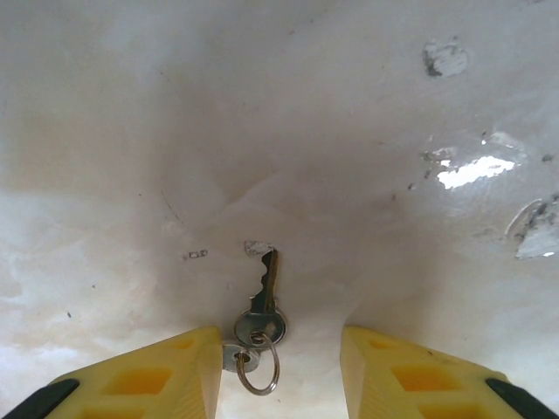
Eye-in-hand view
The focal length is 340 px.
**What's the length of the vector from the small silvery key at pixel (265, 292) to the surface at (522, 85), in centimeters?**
7 cm

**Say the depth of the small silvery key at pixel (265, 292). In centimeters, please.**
9 cm

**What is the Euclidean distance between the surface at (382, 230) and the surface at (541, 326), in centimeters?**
4 cm

